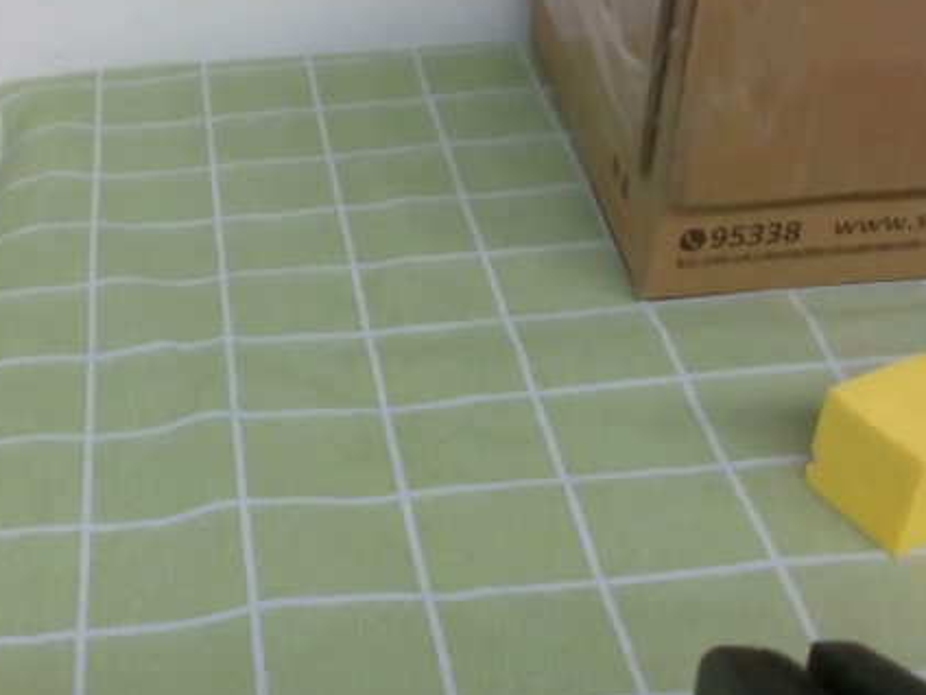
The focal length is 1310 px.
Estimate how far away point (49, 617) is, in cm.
37.2
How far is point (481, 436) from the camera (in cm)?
42.1
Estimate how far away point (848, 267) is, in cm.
46.1
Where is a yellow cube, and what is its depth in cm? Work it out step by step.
Location: (905, 449)
Opposite edges: (892, 366), (892, 554)
Span in the image = 554 - 366 = 188 px
Physical span ≈ 5.3 cm
Distance = focal length × physical span / span in the image = 1310 × 5.3 / 188 = 36.9 cm
